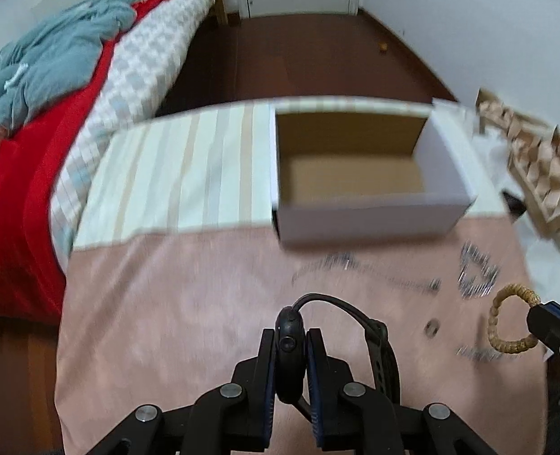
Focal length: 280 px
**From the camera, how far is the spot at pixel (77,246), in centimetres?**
About 28.6 cm.

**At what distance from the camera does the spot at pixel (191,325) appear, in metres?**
It's 0.235 m away.

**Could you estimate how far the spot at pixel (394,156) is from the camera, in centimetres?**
About 31.8 cm.

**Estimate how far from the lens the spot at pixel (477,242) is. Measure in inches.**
About 10.2 in.

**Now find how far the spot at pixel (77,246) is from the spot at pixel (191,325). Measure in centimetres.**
My estimate is 19.8 cm.

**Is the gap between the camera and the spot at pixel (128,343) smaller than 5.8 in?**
No

